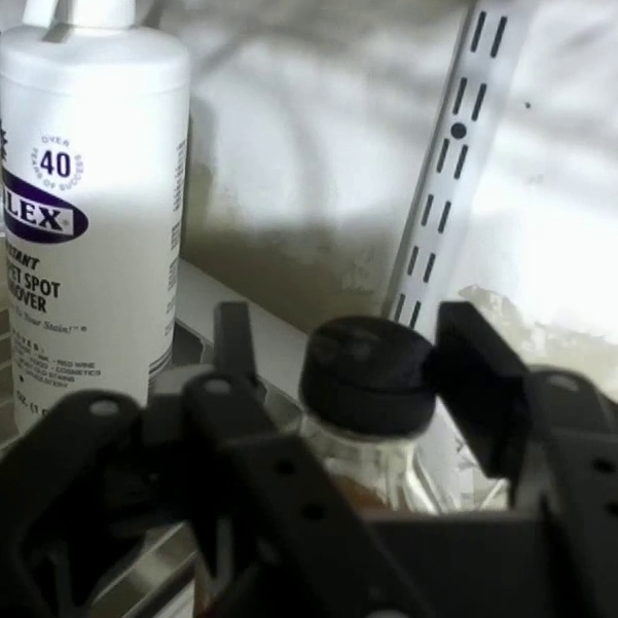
[request] Given the white bottle at 94,71, is the black cap at 367,393 left or right of it in the image?
[reply] right
[request] Tell me whether the black cap at 367,393 has to head closer to the camera or farther from the camera to reach the white bottle at 94,71.
[reply] farther
[request] I'm curious, is the black cap at 367,393 narrower than 0.057m? Write 1 for yes and 0 for no.
[reply] 1
